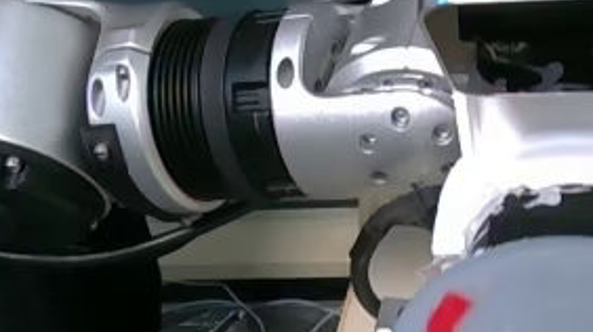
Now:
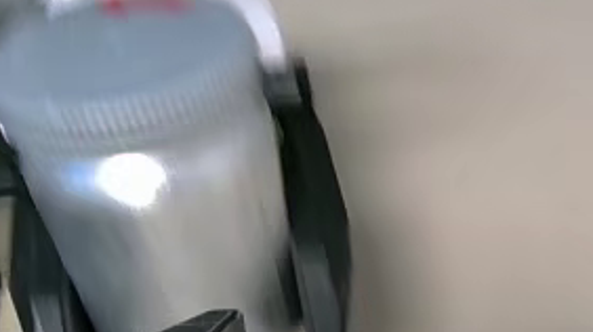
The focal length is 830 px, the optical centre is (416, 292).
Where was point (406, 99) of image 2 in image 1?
out of view
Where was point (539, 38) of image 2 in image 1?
out of view
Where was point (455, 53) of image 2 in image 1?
out of view
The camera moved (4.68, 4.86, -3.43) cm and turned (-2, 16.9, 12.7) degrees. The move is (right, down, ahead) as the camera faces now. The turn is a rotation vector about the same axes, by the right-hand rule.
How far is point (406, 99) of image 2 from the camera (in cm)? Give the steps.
Same point in image 1: out of view, so can't triangulate
Depth by eye ≈ 43.5 cm
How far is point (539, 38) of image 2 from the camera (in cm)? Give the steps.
Same point in image 1: out of view, so can't triangulate
Depth by eye ≈ 46.4 cm
